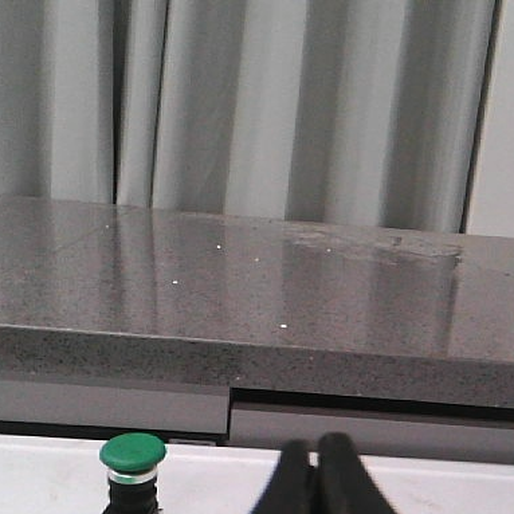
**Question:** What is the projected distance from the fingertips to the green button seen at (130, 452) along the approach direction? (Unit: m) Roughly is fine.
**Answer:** 0.24 m

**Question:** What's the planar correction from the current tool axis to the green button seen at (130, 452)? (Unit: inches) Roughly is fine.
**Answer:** Left 4 in and down 6 in

